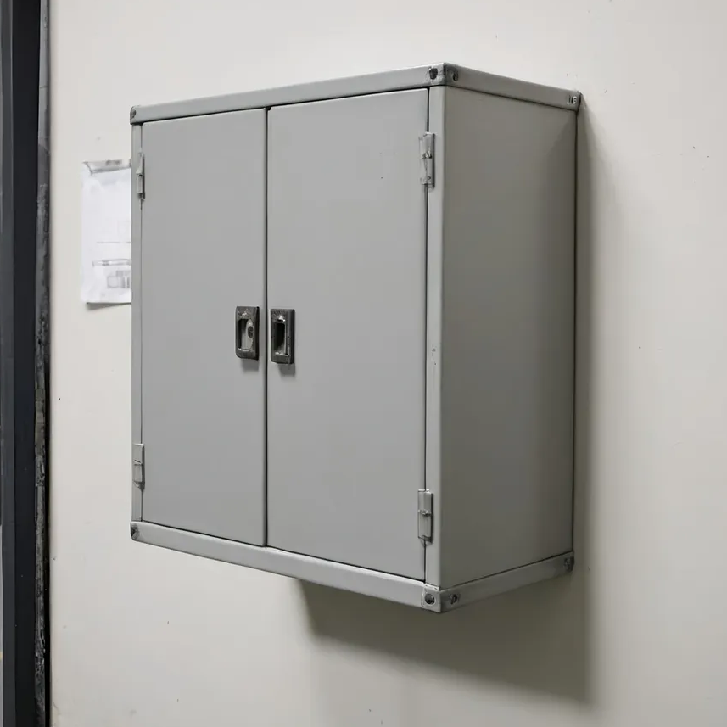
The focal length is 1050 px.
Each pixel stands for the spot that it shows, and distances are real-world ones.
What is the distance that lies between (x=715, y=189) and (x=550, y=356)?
1.14ft

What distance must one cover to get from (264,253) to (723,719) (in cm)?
98

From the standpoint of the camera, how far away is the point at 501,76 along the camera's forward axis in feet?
5.08

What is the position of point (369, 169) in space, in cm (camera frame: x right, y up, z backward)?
(1, 29, -155)

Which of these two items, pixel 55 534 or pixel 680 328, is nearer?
pixel 680 328

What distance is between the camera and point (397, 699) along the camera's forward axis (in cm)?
193

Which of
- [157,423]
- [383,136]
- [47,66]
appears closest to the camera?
[383,136]

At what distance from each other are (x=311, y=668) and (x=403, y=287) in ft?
2.98

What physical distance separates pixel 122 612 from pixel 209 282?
1.03 m

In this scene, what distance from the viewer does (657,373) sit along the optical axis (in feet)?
5.25

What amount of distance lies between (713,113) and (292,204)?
0.64 metres

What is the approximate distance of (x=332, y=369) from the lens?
1.61m

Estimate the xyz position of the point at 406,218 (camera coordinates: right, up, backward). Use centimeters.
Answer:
(6, 21, -151)

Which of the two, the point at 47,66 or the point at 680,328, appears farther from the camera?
the point at 47,66

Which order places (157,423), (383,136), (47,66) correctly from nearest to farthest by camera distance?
(383,136)
(157,423)
(47,66)

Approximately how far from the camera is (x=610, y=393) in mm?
1654

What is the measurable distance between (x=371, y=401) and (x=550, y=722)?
622 millimetres

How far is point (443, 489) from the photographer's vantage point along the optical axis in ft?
4.89

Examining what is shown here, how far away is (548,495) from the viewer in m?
1.65

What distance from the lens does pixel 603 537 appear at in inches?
65.5

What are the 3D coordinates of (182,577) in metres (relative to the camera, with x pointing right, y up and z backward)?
(-0.40, -0.47, -2.31)

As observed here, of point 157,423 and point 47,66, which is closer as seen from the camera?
point 157,423

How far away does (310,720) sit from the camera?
2071 millimetres
